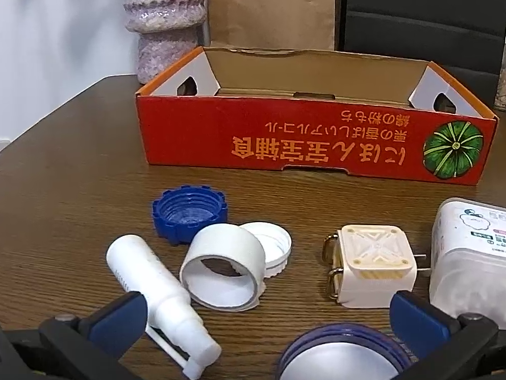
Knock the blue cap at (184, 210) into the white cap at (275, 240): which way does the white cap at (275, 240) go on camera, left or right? Right.
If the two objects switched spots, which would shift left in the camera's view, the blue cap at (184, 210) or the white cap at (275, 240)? The white cap.
